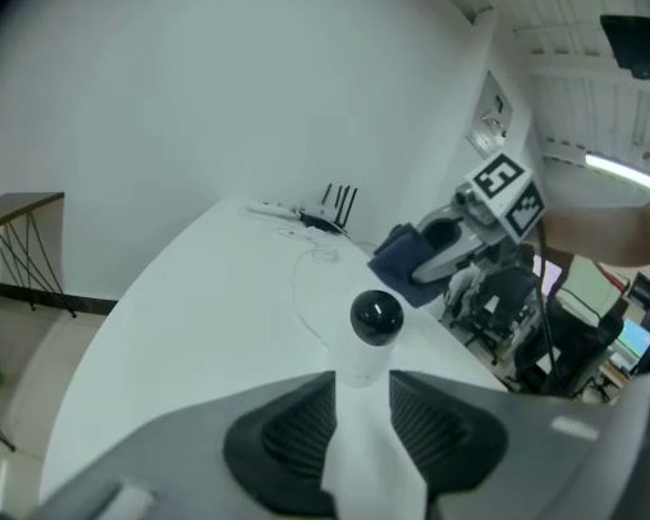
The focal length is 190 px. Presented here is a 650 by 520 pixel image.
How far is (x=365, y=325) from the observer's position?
182 mm

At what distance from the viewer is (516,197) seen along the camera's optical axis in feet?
0.44

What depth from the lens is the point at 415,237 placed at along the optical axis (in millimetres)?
216

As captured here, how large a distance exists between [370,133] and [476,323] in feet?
6.13

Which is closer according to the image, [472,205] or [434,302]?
[472,205]

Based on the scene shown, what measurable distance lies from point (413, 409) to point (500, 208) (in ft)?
0.65

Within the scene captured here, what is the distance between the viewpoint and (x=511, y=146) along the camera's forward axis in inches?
39.33

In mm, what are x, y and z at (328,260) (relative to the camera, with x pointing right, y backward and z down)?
(9, -553, 1)

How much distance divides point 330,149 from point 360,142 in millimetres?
173

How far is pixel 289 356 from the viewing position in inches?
8.77

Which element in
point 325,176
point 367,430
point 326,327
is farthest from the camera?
point 325,176

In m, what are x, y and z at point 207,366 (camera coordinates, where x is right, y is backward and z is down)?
(-0.129, -0.177, 0.111)

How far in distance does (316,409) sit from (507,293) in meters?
1.89

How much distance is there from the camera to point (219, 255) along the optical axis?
406 mm

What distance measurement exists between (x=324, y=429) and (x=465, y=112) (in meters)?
1.48

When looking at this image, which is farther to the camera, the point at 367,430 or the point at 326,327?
the point at 326,327

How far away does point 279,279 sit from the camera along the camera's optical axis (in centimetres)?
38.7

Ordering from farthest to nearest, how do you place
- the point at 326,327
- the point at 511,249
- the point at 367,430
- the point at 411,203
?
the point at 411,203, the point at 326,327, the point at 511,249, the point at 367,430

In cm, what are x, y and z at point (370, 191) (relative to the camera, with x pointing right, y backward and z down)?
(26.5, -111.6, -41.8)

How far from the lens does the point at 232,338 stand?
0.22 m

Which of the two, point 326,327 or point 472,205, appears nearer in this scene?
point 472,205

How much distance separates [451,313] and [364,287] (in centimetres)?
192.9

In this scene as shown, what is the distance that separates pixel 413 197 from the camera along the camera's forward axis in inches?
44.47
